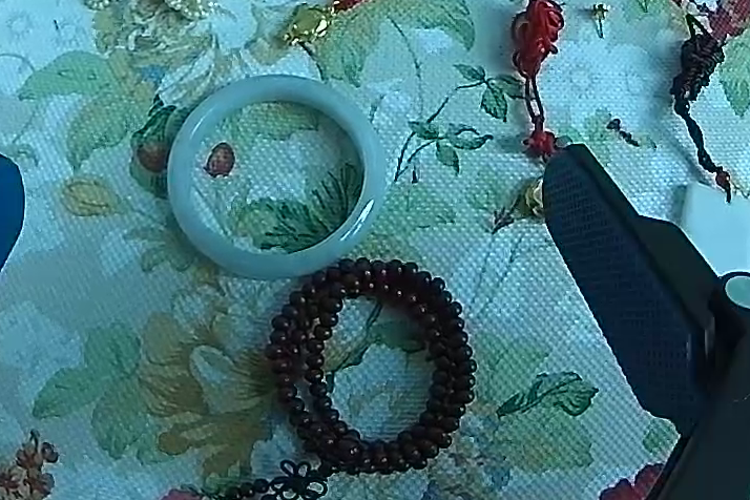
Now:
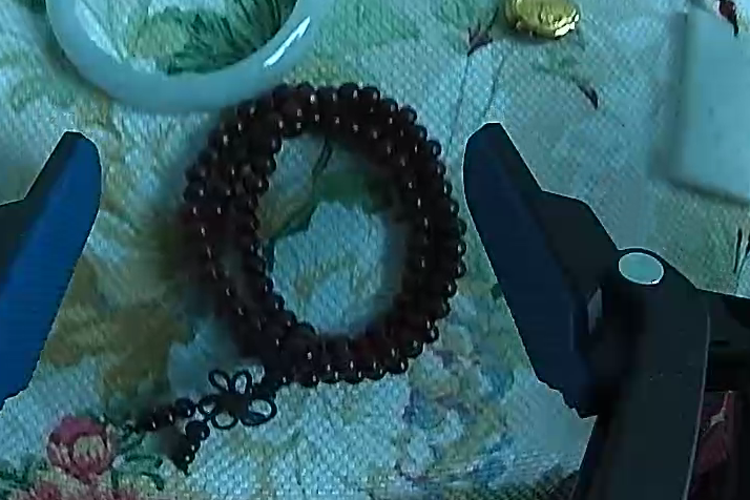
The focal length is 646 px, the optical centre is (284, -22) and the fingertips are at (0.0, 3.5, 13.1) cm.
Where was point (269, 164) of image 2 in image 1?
[334, 317]
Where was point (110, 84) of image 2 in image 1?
[217, 255]
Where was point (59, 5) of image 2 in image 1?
[178, 193]
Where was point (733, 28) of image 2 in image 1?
[726, 195]
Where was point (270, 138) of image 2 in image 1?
[335, 299]
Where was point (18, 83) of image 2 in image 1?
[146, 251]
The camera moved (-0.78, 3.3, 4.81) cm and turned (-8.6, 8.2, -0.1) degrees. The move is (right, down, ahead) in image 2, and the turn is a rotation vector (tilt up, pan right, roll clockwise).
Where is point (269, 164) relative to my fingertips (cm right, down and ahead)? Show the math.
In image 1: (334, 317)
Lens distortion: too large to triangulate
Depth ~ 13.5 cm
Right of the camera = (x - centre x) * depth / focal length = (269 - 284) * 13.5 / 646 = -0.3 cm
Down from the camera = (y - centre y) * depth / focal length = (164 - (-22)) * 13.5 / 646 = 3.9 cm
Offset = (right, down, depth) - fingertips = (-0.3, 3.9, 13.5) - (0.0, 3.5, 13.1) = (-0.3, 0.4, 0.4) cm
Between the fingers? yes
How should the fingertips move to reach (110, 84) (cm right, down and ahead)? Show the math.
In image 1: (217, 255)
Lens distortion: too large to triangulate
Depth ~ 14.2 cm
Right of the camera = (x - centre x) * depth / focal length = (110 - 284) * 14.2 / 646 = -3.8 cm
Down from the camera = (y - centre y) * depth / focal length = (84 - (-22)) * 14.2 / 646 = 2.3 cm
Offset = (right, down, depth) - fingertips = (-3.8, 2.3, 14.2) - (0.0, 3.5, 13.1) = (-3.8, -1.2, 1.1) cm
Between the fingers? maybe
